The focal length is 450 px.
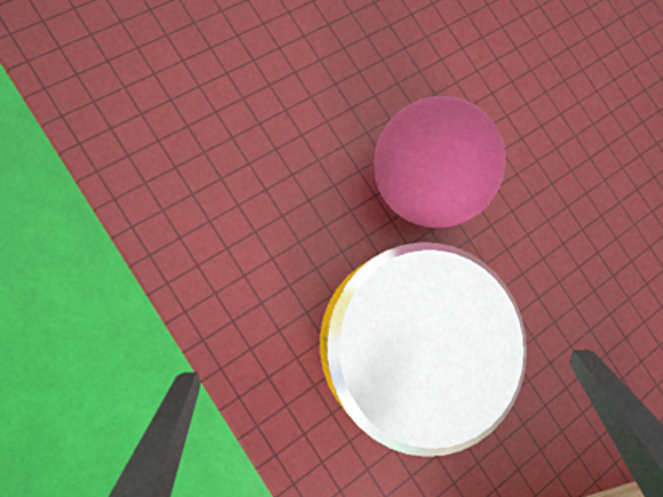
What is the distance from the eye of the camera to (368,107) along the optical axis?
22.7 cm

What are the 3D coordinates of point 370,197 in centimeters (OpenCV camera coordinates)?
(2.0, -2.5, 22.0)

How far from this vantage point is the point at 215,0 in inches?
8.83

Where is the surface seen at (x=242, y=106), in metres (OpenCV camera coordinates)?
(-0.042, -0.068, 0.218)

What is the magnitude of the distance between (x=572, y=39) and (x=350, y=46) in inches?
5.18

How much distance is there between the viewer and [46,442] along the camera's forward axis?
82.3cm

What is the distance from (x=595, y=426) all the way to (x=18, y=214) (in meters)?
0.983

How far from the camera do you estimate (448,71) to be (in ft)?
0.776

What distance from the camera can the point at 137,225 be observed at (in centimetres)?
20.3

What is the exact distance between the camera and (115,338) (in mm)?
864

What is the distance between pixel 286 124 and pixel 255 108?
0.054 feet

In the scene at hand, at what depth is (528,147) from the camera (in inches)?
9.31

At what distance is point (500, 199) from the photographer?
9.03 inches

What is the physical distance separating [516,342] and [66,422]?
893 mm
